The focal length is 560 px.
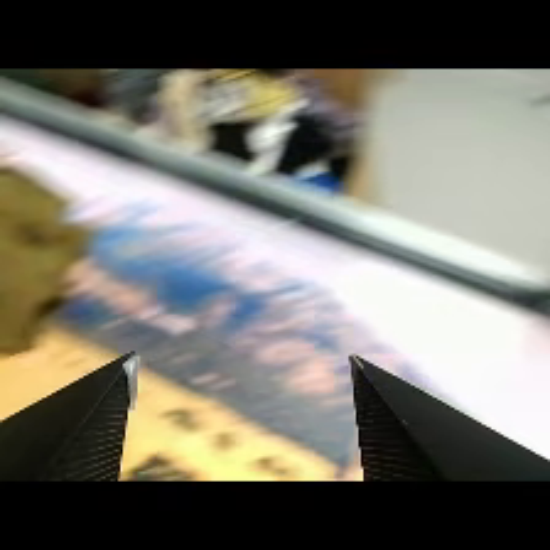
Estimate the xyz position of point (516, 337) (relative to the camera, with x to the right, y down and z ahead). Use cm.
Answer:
(43.3, 5.2, 87.6)

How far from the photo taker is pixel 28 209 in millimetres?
840

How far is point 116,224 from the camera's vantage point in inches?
36.36

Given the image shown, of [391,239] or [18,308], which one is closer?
[18,308]

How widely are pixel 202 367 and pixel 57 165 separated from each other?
0.525 m

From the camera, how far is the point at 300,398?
0.719 metres

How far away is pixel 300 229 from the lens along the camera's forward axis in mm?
985

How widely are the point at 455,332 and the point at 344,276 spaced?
190mm

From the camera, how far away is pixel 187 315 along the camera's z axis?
79.3 centimetres

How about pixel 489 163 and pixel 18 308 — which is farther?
pixel 489 163

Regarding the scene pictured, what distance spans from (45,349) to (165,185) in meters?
0.440

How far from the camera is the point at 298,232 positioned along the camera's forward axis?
0.979 meters

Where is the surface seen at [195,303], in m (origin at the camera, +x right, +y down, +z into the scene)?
(-0.062, -0.001, 0.813)

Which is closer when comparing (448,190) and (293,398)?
(293,398)

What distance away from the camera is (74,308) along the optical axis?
767mm

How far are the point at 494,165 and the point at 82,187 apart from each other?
3.366 ft

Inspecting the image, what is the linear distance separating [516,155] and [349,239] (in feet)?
2.344

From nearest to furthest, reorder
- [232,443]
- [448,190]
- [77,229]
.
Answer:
[232,443] < [77,229] < [448,190]

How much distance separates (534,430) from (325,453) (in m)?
0.298

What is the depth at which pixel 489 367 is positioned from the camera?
2.683 ft

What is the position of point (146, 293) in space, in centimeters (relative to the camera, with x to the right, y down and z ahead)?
(-13.3, -1.5, 81.2)

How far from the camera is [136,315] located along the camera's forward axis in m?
0.776

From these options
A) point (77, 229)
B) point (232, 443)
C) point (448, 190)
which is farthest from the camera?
point (448, 190)
